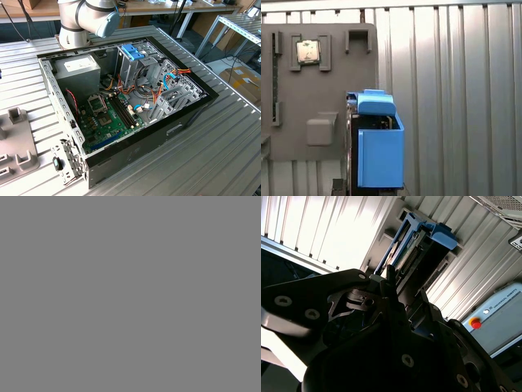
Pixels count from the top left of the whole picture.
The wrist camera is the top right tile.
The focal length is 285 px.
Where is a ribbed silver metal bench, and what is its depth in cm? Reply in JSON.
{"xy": [495, 122], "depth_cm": 46.0}
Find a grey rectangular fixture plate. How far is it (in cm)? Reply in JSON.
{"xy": [287, 122], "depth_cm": 45.3}
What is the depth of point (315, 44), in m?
0.439
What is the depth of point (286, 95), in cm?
45.2
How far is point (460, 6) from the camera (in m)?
0.461
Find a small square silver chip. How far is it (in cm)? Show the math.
Pixel: (308, 52)
Edges: (307, 40), (307, 63)
Apparent size = 63 - 40 = 23 px
True size ~ 3.5 cm
Depth = focal length * true size / apparent size = 285 * 3.5 / 23 = 43.4 cm
